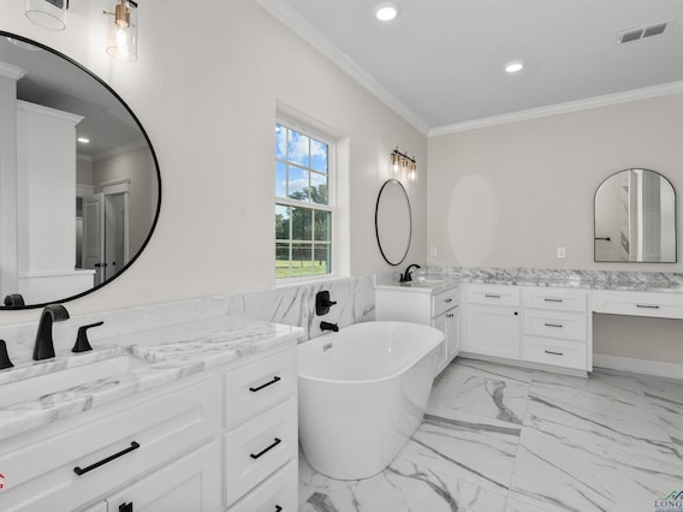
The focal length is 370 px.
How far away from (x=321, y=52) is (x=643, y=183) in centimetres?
329

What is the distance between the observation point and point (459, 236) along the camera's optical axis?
454 centimetres

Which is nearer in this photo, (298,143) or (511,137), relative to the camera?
(298,143)

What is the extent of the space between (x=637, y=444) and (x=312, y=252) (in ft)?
7.99

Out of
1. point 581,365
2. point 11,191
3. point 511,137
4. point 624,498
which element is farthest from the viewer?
point 511,137

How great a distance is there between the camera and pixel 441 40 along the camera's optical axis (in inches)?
107

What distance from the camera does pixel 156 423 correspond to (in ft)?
3.36

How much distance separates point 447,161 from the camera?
4605mm

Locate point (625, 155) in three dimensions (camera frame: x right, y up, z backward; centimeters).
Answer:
(279, 99, -376)

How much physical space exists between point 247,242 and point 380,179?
181 centimetres

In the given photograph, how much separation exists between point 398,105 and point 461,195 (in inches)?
54.6

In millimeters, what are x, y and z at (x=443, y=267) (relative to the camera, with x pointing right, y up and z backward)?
(1242, -140, -4595)

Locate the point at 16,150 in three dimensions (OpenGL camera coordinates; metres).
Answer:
(-1.08, 0.35, -1.17)

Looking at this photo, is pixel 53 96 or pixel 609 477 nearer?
pixel 53 96

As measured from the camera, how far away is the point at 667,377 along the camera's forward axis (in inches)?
140

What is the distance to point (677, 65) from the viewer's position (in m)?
3.20

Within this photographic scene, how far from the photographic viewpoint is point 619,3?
237 centimetres

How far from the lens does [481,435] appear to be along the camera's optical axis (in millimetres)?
2442

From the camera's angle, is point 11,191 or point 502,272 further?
point 502,272

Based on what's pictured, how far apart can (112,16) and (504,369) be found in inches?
157

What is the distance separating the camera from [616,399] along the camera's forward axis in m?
3.04

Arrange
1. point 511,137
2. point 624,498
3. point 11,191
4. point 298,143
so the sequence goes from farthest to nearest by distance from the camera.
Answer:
point 511,137, point 298,143, point 624,498, point 11,191

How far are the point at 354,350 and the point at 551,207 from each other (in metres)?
2.79
